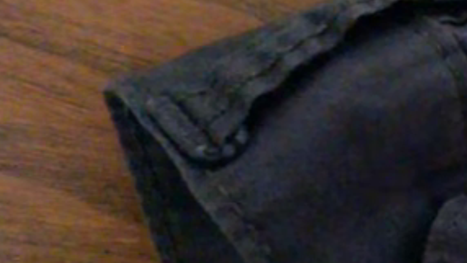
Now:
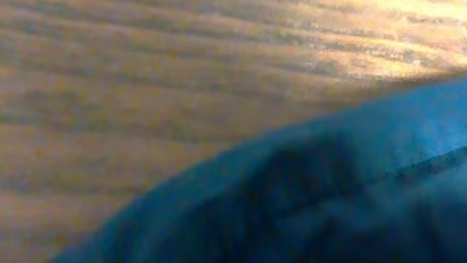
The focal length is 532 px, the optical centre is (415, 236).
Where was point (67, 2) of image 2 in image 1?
out of view
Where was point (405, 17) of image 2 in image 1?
out of view
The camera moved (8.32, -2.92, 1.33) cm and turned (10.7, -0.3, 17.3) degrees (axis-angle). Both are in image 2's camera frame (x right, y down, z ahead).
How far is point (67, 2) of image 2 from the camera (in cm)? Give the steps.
Match in image 1: out of view, so can't triangulate
Depth ≈ 10.4 cm
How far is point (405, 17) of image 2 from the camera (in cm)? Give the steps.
Match in image 1: out of view, so can't triangulate
Depth ≈ 13.8 cm
